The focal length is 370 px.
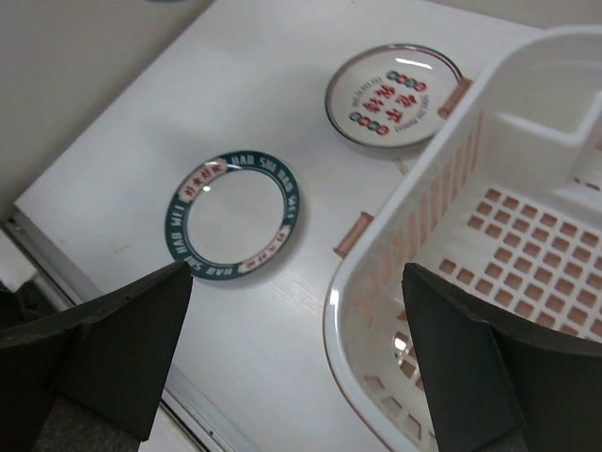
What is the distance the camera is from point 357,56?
58.2cm

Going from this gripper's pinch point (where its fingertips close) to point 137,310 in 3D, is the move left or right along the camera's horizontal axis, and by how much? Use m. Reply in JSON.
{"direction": "left", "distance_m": 0.042}

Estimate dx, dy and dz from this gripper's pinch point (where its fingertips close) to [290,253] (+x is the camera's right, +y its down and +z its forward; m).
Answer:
(-0.019, 0.021, 0.336)

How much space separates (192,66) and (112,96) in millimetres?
170

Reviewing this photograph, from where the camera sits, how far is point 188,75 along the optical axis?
0.684 m

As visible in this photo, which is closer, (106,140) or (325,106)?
(325,106)

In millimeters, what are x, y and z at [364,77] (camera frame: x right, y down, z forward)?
(87, -230, 582)

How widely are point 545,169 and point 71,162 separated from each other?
2.404 feet

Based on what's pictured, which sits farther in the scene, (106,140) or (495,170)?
(106,140)

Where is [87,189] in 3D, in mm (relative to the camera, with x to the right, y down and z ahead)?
(-377, -57, 620)

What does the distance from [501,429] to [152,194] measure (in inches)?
23.18

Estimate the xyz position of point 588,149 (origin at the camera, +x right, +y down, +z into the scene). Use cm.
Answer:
(29.6, -7.8, 38.6)

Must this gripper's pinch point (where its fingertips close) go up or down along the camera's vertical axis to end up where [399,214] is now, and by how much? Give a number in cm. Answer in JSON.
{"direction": "up", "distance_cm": 2.7}

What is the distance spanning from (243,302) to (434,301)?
1.270 ft

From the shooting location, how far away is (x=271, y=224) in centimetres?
50.3

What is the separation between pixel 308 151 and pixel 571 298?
1.218ft

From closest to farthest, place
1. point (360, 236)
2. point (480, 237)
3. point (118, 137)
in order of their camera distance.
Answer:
point (360, 236), point (480, 237), point (118, 137)

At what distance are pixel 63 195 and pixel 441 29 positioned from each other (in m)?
0.693

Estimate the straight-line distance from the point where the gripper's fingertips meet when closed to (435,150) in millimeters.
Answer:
217

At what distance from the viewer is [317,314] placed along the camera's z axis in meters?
0.444

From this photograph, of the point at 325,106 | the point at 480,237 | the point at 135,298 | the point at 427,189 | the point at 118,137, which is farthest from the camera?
the point at 118,137

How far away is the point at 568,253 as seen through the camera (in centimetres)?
40.0

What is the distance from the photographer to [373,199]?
493mm

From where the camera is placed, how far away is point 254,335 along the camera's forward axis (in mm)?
450

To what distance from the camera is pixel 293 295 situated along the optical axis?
461 mm

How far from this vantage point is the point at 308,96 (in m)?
0.597
